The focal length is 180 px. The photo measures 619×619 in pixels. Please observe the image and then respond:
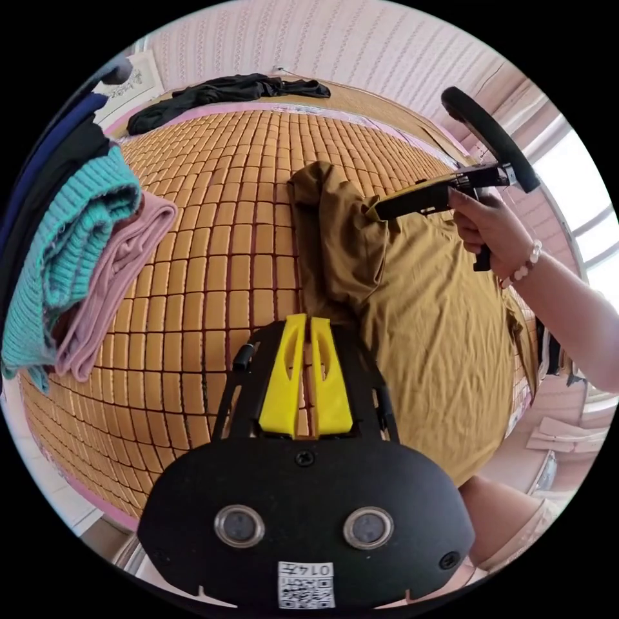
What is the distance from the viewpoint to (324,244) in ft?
0.642

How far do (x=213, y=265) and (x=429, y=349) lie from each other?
290 millimetres

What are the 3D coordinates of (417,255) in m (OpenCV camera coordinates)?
(0.167, -0.095, 0.248)

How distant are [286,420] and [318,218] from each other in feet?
0.748

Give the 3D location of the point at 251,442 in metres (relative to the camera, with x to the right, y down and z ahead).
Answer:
(-0.019, 0.041, 0.049)

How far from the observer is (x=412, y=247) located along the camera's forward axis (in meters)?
0.250

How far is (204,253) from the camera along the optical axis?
7.04 inches

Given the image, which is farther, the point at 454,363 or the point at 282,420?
the point at 454,363

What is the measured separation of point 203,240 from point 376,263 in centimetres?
20.7

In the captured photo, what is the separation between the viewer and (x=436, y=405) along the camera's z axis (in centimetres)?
20.2

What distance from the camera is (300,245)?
0.204m

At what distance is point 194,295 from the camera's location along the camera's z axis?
16.8cm

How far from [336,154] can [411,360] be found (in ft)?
1.294

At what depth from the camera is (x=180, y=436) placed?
0.439 ft

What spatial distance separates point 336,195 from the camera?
0.193 m

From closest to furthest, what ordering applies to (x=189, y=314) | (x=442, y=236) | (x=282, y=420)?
(x=282, y=420) → (x=189, y=314) → (x=442, y=236)

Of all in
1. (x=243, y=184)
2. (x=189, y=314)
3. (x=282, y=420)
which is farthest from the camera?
(x=243, y=184)

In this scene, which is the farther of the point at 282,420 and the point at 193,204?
the point at 193,204

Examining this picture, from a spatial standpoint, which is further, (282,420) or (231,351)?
(231,351)

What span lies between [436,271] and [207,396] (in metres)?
0.356

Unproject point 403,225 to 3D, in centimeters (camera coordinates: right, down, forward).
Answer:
(15.1, -14.9, 25.5)

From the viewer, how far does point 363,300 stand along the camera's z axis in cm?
19.8

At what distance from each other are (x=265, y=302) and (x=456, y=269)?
13.29 inches
